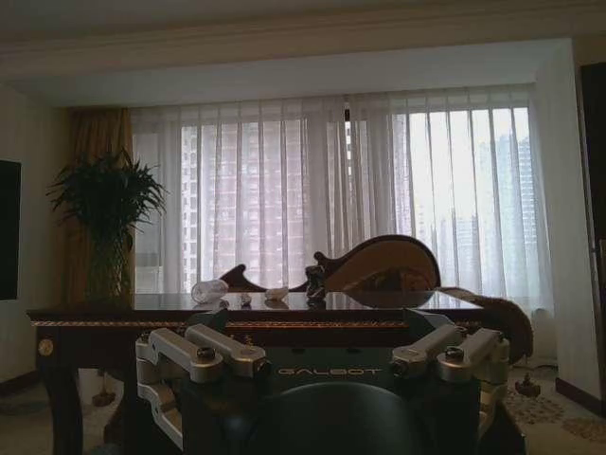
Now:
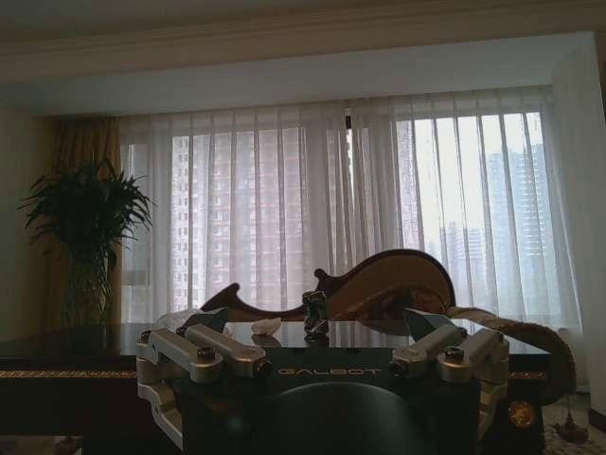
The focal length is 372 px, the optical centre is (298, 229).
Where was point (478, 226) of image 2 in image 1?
[466, 213]
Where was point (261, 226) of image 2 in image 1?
[263, 211]
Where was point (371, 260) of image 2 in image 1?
[366, 244]
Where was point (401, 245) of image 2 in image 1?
[395, 231]
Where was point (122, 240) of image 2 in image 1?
[137, 224]
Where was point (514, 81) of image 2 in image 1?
[502, 79]
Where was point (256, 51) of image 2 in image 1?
[262, 51]
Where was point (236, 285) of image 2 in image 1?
[242, 267]
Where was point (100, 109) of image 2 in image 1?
[115, 101]
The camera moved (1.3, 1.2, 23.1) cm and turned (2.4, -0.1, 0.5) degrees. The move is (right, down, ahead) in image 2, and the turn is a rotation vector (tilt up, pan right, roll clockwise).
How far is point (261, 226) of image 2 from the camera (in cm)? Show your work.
Match in image 1: (263, 211)
Lens distortion: small
Without the rotation = (263, 211) rotated by (-2.4, 0.1, -0.5) degrees = (264, 227)
Disparity in x = 264 - 261 = 3 px, too small to triangulate
Estimated depth ≈ 297.9 cm
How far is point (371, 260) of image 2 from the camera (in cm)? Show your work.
Match in image 1: (366, 244)
Lens distortion: small
Without the rotation = (366, 244) rotated by (-2.4, 0.1, -0.5) degrees = (367, 259)
Disparity in x = 367 - 371 = -4 px, too small to triangulate
Estimated depth ≈ 229.1 cm
